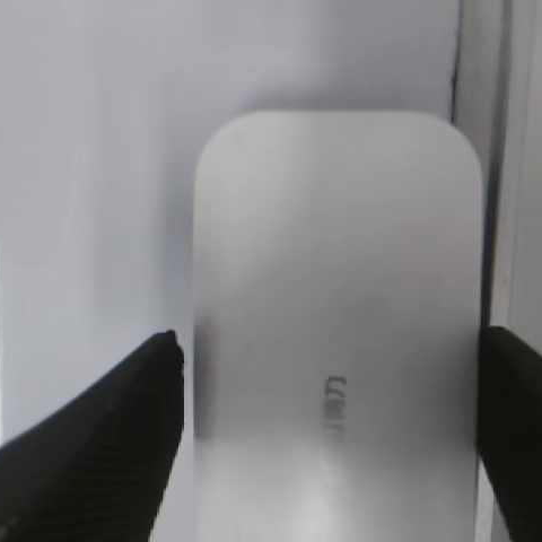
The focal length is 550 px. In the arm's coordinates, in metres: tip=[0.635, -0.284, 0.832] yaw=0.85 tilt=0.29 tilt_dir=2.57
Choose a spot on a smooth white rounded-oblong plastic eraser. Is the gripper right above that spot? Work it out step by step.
Smooth white rounded-oblong plastic eraser: at (339, 340)
Spot straight below the gripper: (325, 366)
Offset right in the picture ~ 0.003 m
Offset up in the picture ~ 0.008 m
Picture right, in the arm's axes = (cos(yaw), sin(yaw)) = (cos(0.85), sin(0.85)) = (0.660, 0.751)
Picture up, in the arm's axes = (-sin(yaw), cos(yaw)) = (-0.751, 0.660)
Move = offset right * picture right + offset up * picture up = 0.003 * (0.660, 0.751) + 0.008 * (-0.751, 0.660) = (-0.004, 0.008) m
Target = tip + move = (0.635, -0.284) + (-0.004, 0.008) = (0.631, -0.276) m
Length of the move = sqrt((-0.004)**2 + 0.008**2) = 0.009 m
Lined up (within 0.02 m)? 0.009 < 0.02, so yes
